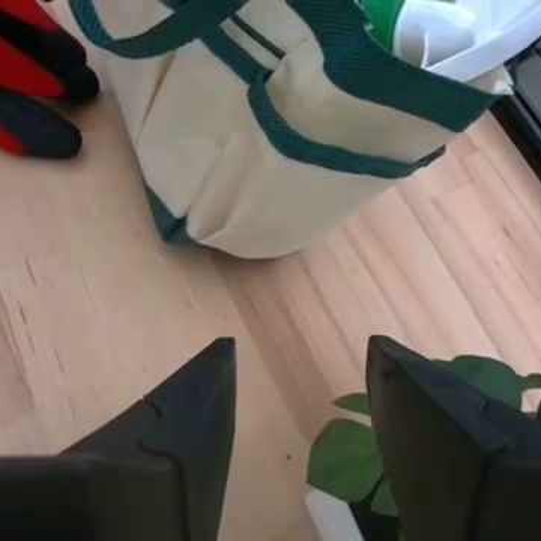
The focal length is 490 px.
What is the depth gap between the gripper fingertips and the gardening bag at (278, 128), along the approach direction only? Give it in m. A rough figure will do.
0.10
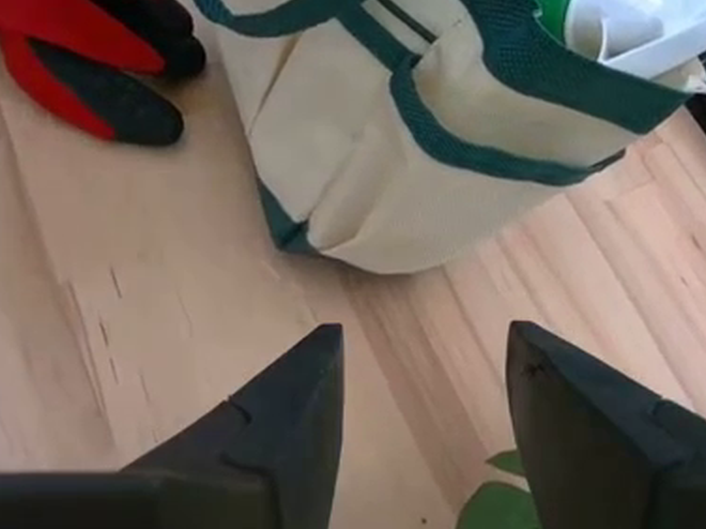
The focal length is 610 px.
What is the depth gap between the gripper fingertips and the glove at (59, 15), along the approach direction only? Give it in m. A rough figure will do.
0.17
